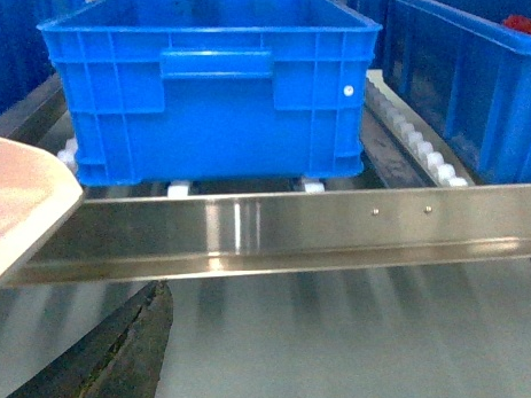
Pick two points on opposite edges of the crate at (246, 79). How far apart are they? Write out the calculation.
True size: about 29.0 cm
Opposite edges: (64, 86), (364, 75)
Apparent size = sqrt((364 - 64)^2 + (86 - 75)^2) = 300 px
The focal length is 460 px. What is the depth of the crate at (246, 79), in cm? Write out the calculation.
Distance from the camera = focal length * true size / apparent size = 460 * 29.0 / 300 = 44.5 cm
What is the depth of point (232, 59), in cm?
42.4
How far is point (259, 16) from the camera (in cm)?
82.1
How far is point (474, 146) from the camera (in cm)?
56.1
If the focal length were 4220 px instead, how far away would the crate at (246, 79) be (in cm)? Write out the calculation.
Distance from the camera = focal length * true size / apparent size = 4220 * 29.0 / 300 = 407.9 cm
